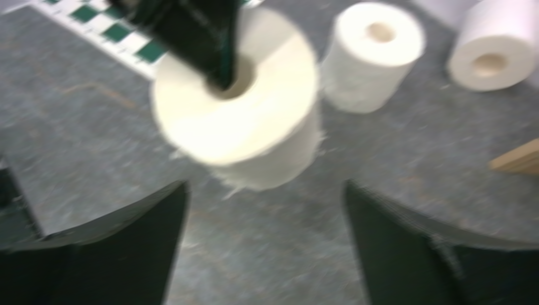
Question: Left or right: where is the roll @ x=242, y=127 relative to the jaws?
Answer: left

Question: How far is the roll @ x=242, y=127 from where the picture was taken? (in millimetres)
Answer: 163

